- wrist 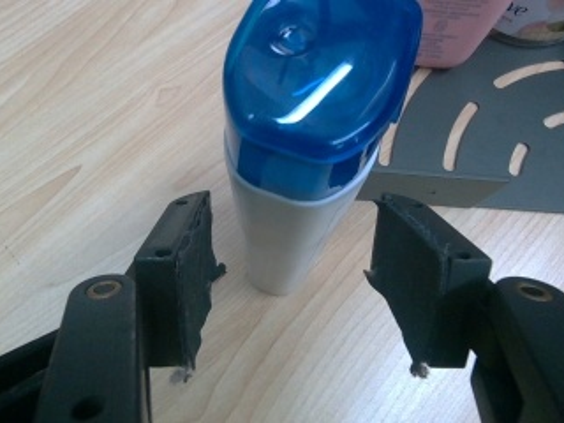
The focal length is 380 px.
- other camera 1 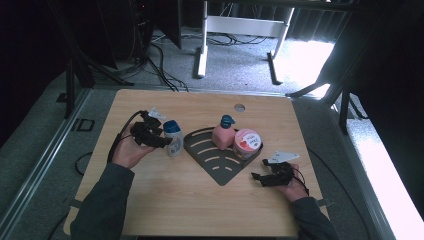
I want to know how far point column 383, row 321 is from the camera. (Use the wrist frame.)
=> 21.4cm
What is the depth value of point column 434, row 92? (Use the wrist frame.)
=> 26.4cm
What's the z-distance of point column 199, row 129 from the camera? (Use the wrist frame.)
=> 24.7cm
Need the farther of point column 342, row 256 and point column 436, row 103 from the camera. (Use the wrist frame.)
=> point column 436, row 103
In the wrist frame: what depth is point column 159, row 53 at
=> 26.5cm
